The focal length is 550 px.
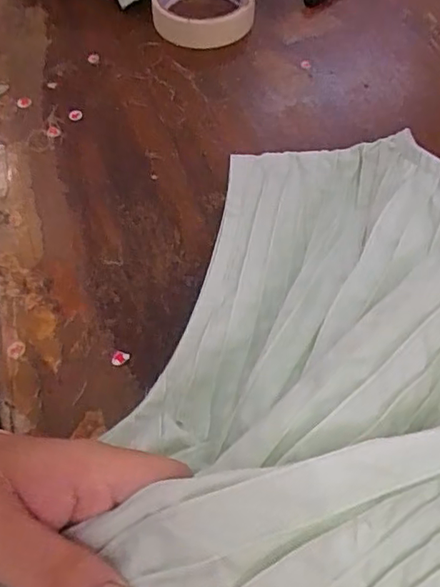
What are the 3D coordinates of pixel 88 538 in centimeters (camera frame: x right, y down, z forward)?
(-4.8, 8.7, 20.2)

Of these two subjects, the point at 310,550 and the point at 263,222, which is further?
the point at 263,222

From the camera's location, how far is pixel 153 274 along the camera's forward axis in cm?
33.8

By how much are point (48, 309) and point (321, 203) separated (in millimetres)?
182

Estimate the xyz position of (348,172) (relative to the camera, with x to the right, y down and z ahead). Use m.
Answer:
(0.083, -0.079, 0.356)

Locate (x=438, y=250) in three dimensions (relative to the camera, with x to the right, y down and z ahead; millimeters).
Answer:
(104, -21, 272)

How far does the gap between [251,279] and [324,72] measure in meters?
0.215

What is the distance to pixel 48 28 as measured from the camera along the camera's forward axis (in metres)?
0.458

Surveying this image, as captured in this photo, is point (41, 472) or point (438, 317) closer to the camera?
point (41, 472)

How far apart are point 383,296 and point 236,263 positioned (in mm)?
96

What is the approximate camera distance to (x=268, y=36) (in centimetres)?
46.2

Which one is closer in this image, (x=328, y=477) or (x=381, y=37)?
(x=328, y=477)

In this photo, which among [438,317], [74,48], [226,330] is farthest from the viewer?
[74,48]

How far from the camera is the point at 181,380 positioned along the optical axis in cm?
29.1

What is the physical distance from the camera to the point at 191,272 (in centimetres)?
33.8

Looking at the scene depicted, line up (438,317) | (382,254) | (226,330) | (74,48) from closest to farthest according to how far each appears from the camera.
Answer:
(438,317) → (382,254) → (226,330) → (74,48)

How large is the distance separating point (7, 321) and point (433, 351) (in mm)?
229

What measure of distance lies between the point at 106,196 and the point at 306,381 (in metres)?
0.198

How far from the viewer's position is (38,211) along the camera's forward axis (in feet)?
1.188

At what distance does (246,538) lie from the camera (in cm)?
19.2

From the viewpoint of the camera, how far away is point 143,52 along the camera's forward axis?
44.9 centimetres

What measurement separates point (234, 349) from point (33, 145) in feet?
0.723

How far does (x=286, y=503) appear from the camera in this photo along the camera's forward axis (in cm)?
19.9
